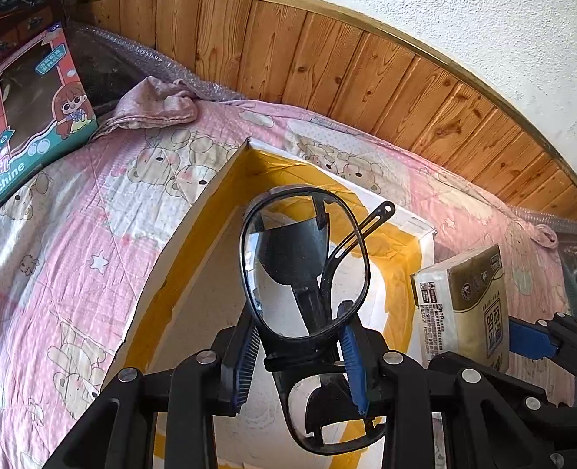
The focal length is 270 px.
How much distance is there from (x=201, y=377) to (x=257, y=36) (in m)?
0.475

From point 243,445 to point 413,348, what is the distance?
0.672 feet

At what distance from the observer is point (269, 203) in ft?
0.365

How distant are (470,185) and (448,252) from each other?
219 millimetres

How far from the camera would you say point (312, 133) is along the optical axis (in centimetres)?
46.2

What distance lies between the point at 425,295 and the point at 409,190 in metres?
0.418

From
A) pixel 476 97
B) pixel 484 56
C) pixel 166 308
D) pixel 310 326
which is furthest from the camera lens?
pixel 476 97

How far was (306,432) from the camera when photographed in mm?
99

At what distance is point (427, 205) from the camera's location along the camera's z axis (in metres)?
0.457

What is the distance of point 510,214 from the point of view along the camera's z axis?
0.529 metres

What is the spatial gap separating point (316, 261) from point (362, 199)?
0.183m

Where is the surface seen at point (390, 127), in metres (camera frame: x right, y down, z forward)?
(0.197, -0.210, 0.463)

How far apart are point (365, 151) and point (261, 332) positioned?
1.471ft

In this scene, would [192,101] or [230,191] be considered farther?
[192,101]

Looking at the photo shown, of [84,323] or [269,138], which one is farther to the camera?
[269,138]

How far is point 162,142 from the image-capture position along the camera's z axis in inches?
15.19

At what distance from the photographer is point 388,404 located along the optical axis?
6.2 centimetres

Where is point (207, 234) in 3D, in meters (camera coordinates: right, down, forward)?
(-0.086, 0.000, 0.277)

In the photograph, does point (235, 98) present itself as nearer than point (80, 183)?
No

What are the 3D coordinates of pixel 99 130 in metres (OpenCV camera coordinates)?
(-0.300, -0.164, 0.320)

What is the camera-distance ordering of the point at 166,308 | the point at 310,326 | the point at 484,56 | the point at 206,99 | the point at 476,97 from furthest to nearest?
the point at 206,99, the point at 476,97, the point at 484,56, the point at 166,308, the point at 310,326

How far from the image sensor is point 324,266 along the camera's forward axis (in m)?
0.105

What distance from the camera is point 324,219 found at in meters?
0.108
